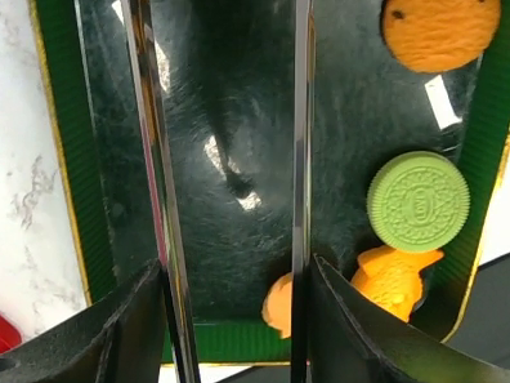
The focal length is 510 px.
Work out how far the gripper fingertips are from the tray @ (222, 10).
1: 104 mm
2: 416 mm
3: 830 mm
4: 208 mm
=> 1
